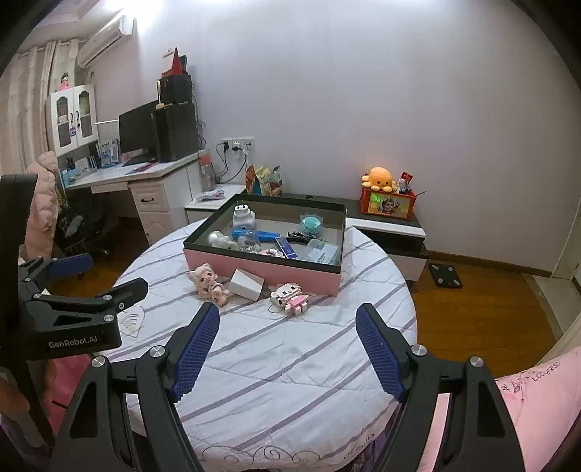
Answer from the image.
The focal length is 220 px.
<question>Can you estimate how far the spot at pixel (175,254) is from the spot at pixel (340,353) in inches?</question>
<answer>14.7</answer>
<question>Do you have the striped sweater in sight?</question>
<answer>No.</answer>
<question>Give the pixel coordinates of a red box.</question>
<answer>(387,205)</answer>
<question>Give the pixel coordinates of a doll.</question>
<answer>(208,280)</answer>
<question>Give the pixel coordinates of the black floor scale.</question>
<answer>(445,275)</answer>
